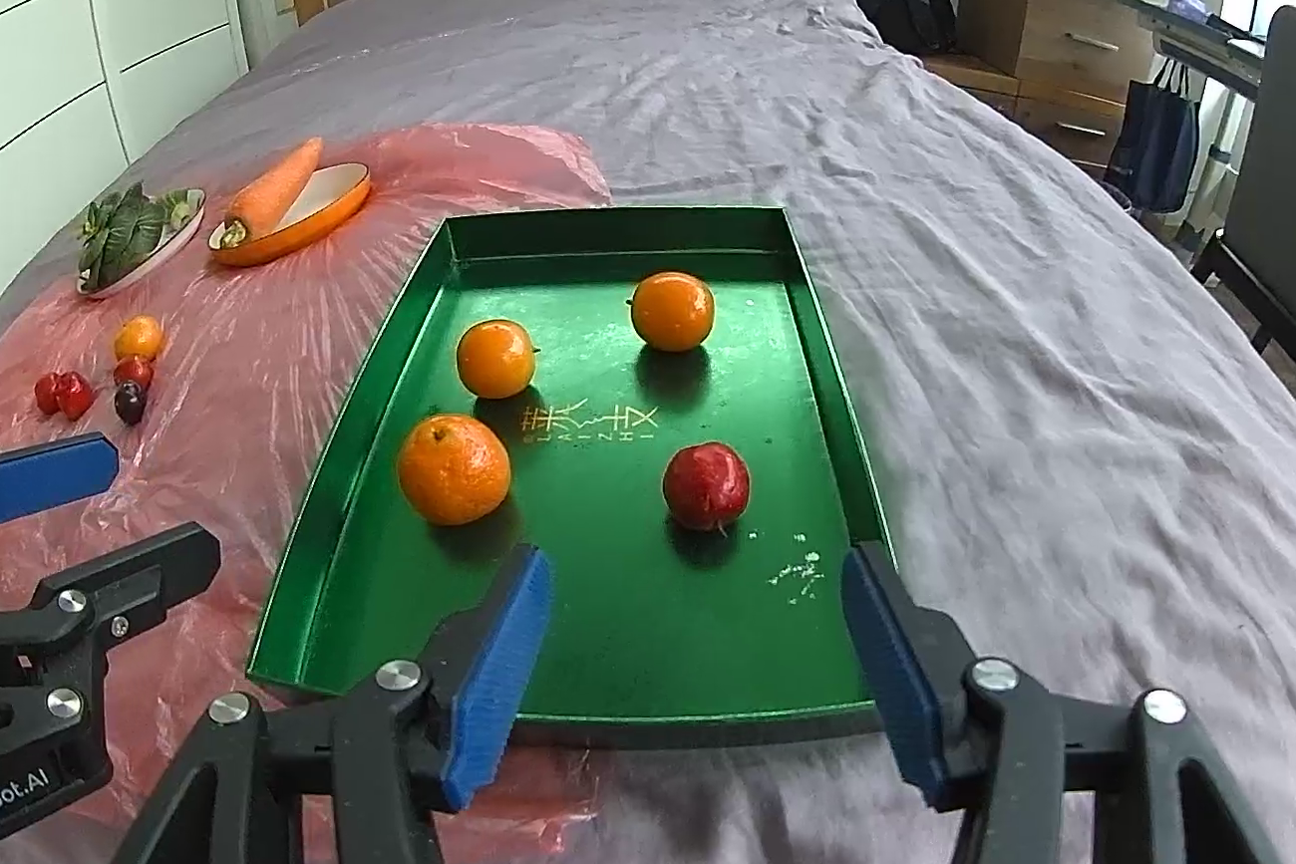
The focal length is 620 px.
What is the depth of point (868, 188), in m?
0.453
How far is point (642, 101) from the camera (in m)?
0.623
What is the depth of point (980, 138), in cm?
54.6
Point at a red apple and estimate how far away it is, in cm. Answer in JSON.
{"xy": [707, 485], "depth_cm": 22.1}
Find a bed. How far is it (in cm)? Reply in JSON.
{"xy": [1014, 326], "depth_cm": 31.1}
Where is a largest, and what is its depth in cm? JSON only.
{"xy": [453, 470], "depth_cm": 21.5}
